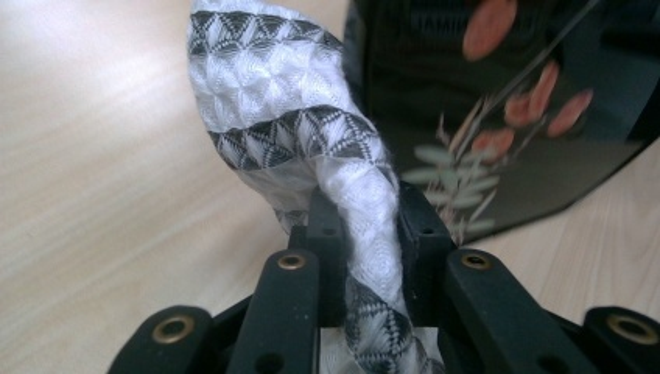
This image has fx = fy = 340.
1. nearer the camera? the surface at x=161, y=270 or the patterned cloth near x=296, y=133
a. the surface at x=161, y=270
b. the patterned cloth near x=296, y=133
b.
